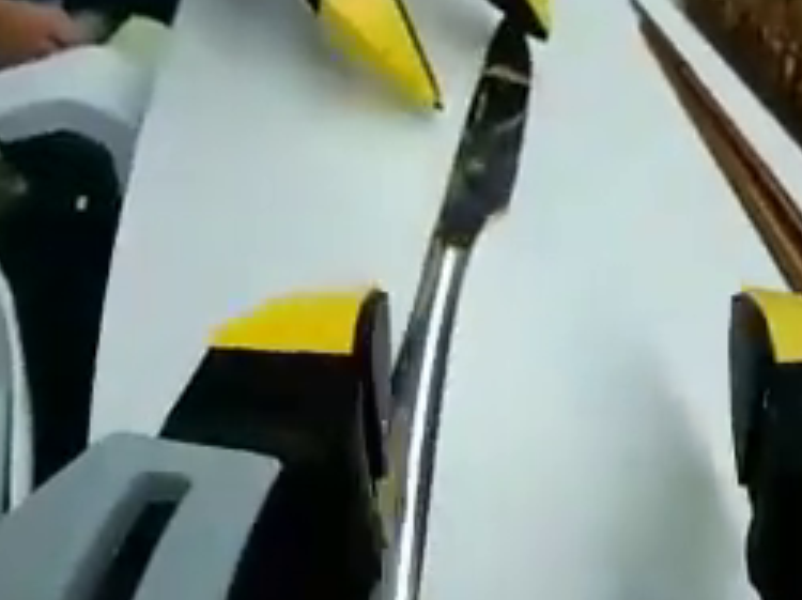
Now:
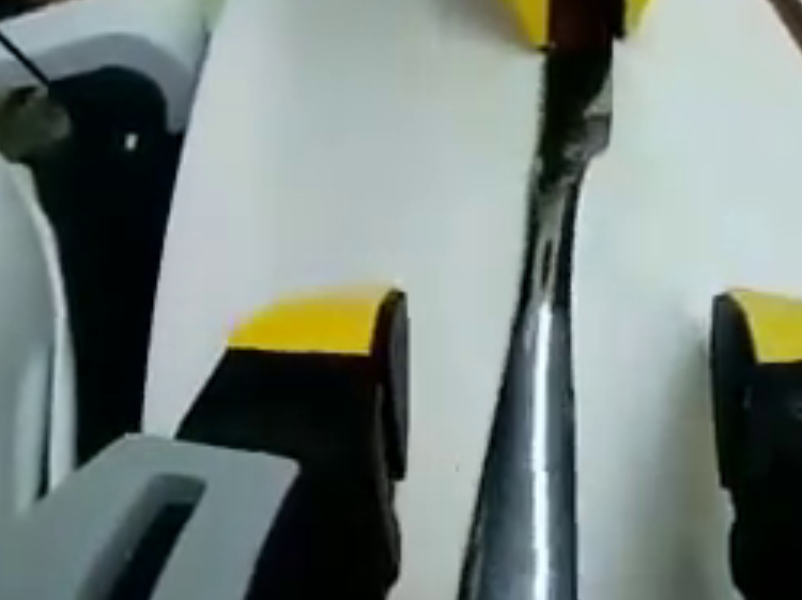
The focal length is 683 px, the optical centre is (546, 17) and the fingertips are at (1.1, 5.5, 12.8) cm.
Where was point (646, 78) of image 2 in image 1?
[544, 139]
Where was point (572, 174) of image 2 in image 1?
[466, 228]
